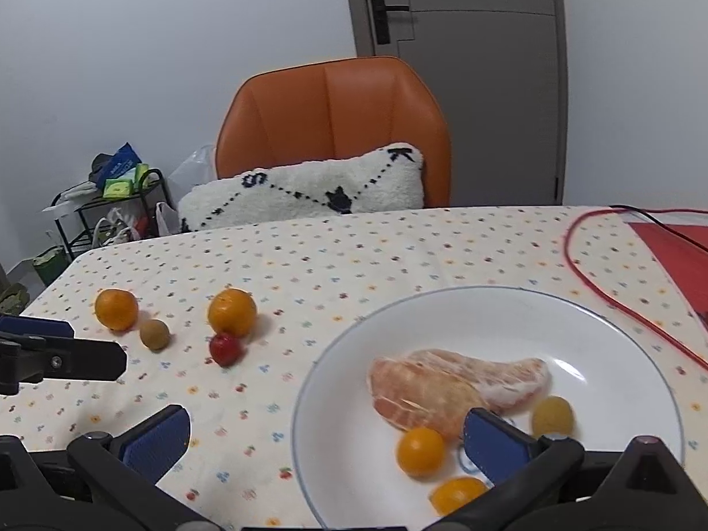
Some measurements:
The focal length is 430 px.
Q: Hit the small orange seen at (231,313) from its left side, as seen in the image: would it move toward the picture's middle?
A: yes
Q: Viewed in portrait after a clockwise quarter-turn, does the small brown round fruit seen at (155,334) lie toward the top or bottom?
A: top
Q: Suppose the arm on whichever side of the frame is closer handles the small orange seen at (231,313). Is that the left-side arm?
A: yes
